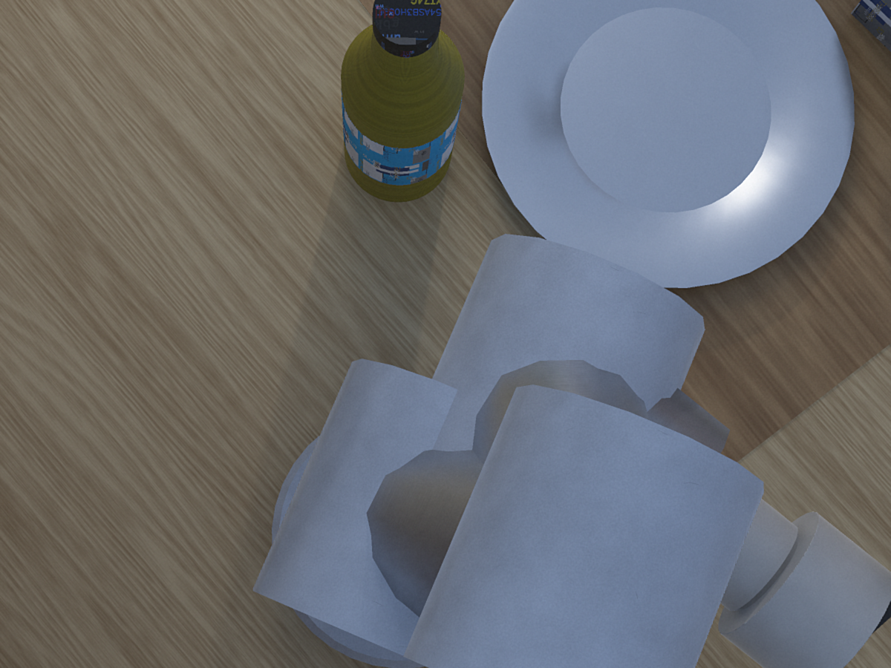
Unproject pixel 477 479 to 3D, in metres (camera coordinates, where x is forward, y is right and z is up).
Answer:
(0.716, 0.013, -0.057)

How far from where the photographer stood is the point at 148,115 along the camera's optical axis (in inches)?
40.32

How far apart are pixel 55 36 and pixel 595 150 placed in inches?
12.15

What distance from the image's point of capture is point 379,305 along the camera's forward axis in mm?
1012

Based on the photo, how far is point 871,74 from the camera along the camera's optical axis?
3.429 ft

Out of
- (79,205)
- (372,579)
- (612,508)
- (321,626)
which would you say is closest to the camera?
(612,508)

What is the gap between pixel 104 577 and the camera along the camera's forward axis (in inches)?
38.68

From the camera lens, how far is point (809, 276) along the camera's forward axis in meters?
1.025

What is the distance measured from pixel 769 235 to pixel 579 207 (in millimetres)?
106

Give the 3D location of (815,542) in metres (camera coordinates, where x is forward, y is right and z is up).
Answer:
(0.803, 0.162, -0.091)

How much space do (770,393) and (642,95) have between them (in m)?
0.181

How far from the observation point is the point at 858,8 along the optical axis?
1037mm

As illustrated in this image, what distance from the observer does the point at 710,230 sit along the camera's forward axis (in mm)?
1016

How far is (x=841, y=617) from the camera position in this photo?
796 mm

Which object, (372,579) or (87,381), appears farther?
(87,381)

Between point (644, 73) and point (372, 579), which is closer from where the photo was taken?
point (372, 579)

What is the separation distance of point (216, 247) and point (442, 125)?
18.1 centimetres
